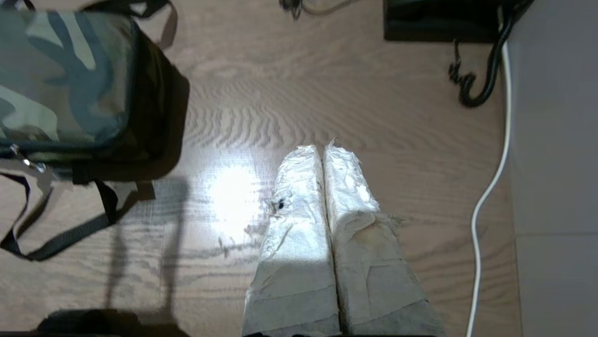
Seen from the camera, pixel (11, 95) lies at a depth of 49 centimeters.
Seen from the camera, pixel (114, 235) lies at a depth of 63 centimeters.
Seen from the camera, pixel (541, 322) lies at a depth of 56 centimeters.
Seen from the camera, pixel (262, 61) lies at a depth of 69 centimeters.
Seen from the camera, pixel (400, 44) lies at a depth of 70 centimeters.
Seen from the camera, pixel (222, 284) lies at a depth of 62 centimeters.
